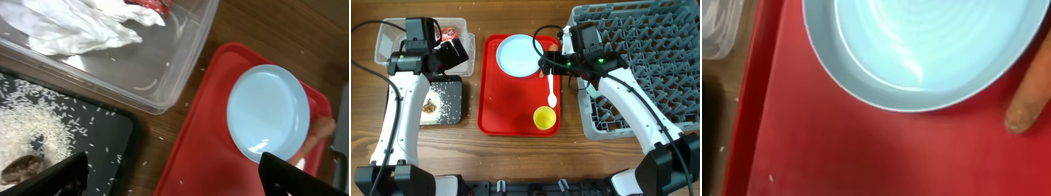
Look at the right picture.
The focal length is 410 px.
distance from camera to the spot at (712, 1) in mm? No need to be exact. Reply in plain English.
Its depth is about 396 mm.
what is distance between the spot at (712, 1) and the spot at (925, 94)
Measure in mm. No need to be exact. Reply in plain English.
Somewhere around 237 mm.
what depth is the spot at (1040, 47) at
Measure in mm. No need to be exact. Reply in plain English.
It's 226 mm away.
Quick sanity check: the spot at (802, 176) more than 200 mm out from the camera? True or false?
true
